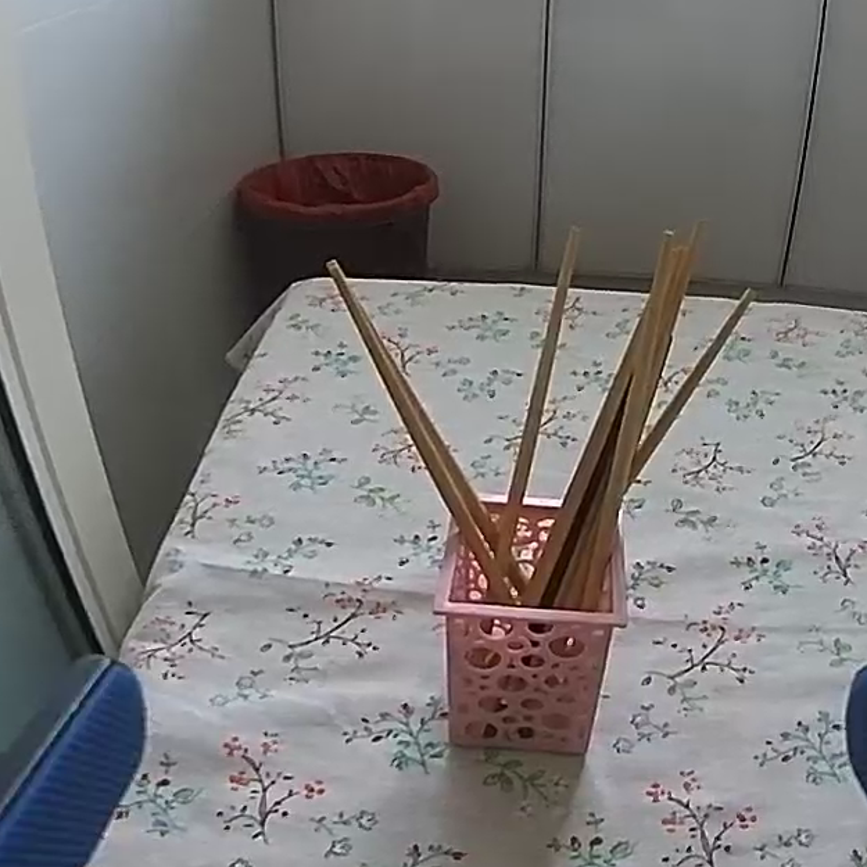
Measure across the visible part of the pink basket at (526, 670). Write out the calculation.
Real size: about 6.7 cm
Edge pixels: (447, 639), (609, 648)
Size in pixels = sqrt((609 - 447)^2 + (648 - 639)^2) = 162 px
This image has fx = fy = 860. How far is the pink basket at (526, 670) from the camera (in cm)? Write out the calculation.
Distance = focal length * real size / size in pixels = 860 * 6.7 / 162 = 35.6 cm
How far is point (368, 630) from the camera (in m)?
0.447
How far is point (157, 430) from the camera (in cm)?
87.5
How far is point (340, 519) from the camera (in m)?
0.517
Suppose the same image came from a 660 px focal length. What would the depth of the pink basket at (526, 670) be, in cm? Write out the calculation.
Distance = focal length * real size / size in pixels = 660 * 6.7 / 162 = 27.3 cm
